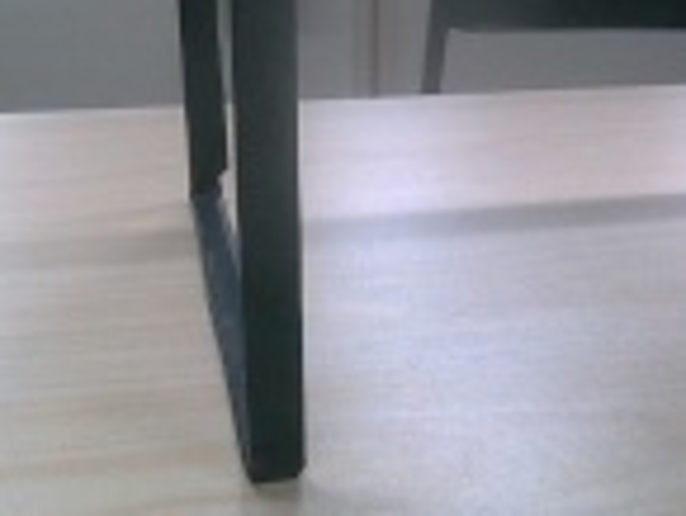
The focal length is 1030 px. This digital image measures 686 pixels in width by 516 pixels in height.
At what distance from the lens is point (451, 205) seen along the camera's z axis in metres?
0.406

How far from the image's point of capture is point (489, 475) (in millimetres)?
238

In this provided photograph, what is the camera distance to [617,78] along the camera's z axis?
160.6 cm

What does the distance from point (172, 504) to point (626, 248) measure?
0.201 m

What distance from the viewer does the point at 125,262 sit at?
0.353m

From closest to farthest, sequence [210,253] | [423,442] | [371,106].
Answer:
[423,442]
[210,253]
[371,106]

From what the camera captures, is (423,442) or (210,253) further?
(210,253)

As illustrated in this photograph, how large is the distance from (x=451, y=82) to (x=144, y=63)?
469 mm

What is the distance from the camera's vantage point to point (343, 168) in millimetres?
450

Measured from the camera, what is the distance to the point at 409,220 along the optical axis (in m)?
0.392

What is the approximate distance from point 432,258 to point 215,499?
5.95 inches

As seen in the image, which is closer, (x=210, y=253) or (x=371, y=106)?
(x=210, y=253)

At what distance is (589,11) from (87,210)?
2.405 ft

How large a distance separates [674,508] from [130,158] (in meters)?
0.310

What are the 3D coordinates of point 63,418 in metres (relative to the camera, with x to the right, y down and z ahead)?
(-0.070, 0.040, 0.262)

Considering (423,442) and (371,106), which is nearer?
(423,442)

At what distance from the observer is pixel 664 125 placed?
0.518 meters

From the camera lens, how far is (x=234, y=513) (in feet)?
0.738

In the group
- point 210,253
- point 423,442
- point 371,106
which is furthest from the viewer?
point 371,106

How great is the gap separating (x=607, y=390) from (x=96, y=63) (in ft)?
4.512

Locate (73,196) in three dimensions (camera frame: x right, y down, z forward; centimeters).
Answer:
(-11.0, -2.6, 41.9)

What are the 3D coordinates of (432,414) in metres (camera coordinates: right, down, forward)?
(0.023, 0.039, 0.262)

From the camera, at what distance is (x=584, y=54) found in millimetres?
1580
